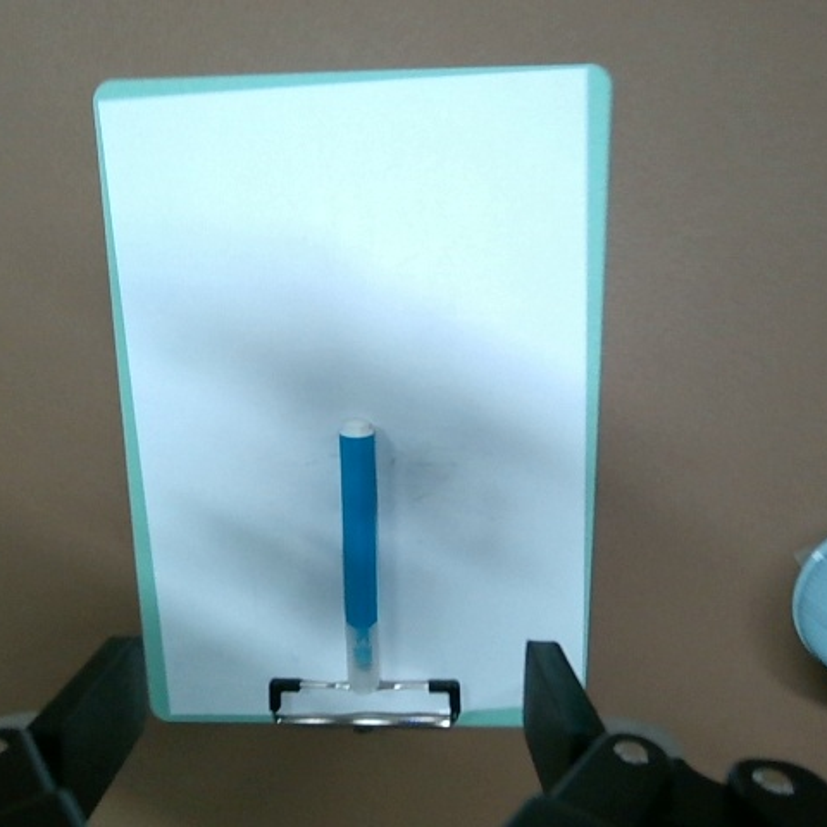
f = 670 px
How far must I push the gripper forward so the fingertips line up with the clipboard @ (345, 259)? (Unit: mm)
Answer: approximately 148 mm
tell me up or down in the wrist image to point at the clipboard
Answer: up
